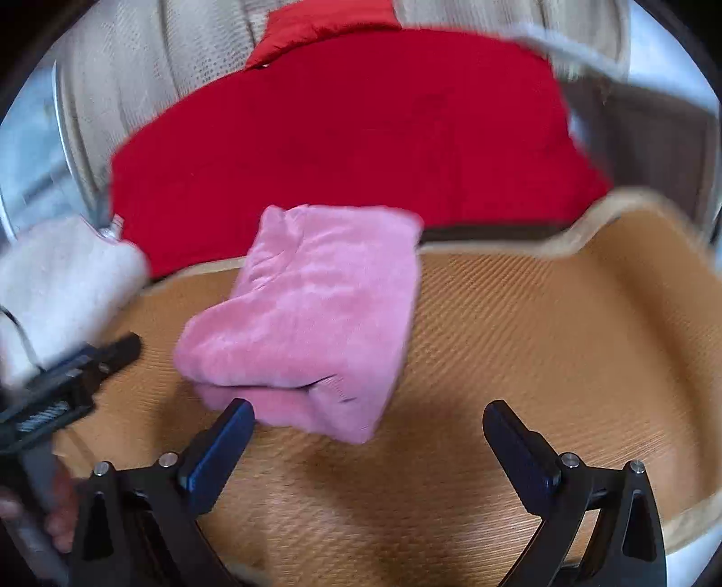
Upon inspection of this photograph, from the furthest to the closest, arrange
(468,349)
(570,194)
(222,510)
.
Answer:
(570,194), (468,349), (222,510)

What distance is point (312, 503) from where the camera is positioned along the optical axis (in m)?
0.20

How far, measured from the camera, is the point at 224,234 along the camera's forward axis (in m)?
0.58

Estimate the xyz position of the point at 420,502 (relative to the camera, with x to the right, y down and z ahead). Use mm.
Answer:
(47, 156, 191)

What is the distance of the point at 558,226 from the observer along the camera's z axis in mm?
479

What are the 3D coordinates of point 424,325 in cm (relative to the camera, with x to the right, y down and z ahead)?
(7.6, 1.4, 34.7)

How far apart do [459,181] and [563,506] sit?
1.754 ft

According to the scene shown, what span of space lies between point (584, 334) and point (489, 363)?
159 millimetres

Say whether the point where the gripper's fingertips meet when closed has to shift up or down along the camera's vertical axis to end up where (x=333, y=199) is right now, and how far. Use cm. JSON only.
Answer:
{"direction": "up", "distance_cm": 26.3}

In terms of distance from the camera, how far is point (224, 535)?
0.562 feet

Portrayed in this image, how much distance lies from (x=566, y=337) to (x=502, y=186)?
324 mm

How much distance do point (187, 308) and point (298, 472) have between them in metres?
0.41

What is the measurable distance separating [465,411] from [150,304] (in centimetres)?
67.1

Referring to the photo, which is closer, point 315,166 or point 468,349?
point 468,349

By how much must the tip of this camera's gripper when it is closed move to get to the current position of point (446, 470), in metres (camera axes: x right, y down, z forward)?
(0.071, 0.100, 0.079)

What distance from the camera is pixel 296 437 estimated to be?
252mm

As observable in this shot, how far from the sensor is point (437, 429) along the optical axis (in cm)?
23.9

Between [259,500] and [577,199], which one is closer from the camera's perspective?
[259,500]

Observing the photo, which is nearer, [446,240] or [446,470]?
[446,470]

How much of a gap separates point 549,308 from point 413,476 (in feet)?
0.98

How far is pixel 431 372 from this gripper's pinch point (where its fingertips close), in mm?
177

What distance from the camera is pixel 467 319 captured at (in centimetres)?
34.4

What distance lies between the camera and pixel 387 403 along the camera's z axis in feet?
0.88

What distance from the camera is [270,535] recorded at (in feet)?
0.58

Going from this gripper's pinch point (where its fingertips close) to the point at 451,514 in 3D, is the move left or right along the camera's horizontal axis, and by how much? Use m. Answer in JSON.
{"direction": "right", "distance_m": 0.070}

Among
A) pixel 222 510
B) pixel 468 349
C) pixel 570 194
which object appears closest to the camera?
pixel 222 510

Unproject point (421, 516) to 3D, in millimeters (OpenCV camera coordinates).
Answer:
(47, 165, 182)
